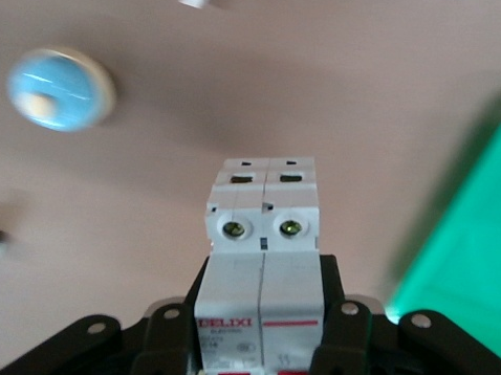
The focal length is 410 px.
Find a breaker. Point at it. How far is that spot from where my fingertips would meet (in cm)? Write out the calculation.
Where the fingertips would meet: pixel (270, 276), depth: about 16.4 cm
Breaker: pixel (260, 304), depth: about 11.2 cm
Ahead = object depth - fingertip depth = 11.2 - 16.4 = -5.2 cm
Right of the fingertips: about 0.1 cm
Down from the fingertips: about -1.1 cm
Total distance = sqrt(ahead^2 + right^2 + down^2) = sqrt((-5.2)^2 + 0.1^2 + (-1.1)^2) = 5.3 cm
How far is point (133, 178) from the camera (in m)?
0.363
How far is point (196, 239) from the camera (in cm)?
38.8
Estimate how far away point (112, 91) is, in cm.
32.2
